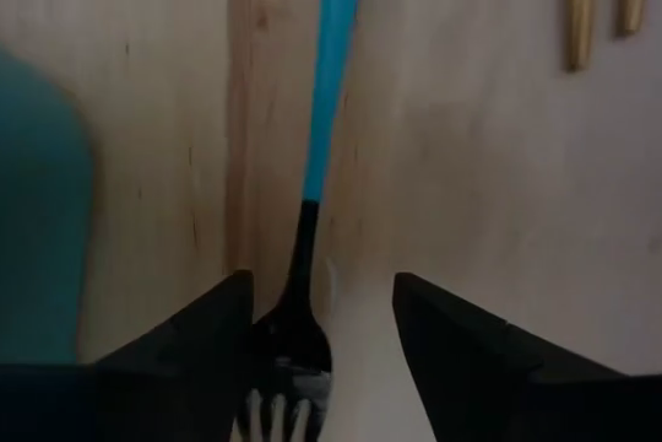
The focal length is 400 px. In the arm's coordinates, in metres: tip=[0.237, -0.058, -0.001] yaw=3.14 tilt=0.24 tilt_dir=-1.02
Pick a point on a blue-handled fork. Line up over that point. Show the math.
Blue-handled fork: at (323, 111)
Going straight down, the gripper lands at: (332, 282)
Gap right in the picture ≈ -0.003 m
Gap up in the picture ≈ 0.050 m
Picture right, in the arm's axes = (cos(yaw), sin(yaw)) = (cos(3.14), sin(3.14)) = (-1.000, 0.002)
Picture up, in the arm's axes = (-sin(yaw), cos(yaw)) = (-0.002, -1.000)
Move = gap right × picture right + gap up × picture up = -0.003 × (-1.000, 0.002) + 0.050 × (-0.002, -1.000) = (0.003, -0.050) m
Target = tip + move = (0.237, -0.058) + (0.003, -0.050) = (0.240, -0.108) m
Distance to move = √(0.003² + (-0.050)²) = 0.050 m
Already lined up (within 0.02 m)? 0.050 ≥ 0.02, so no
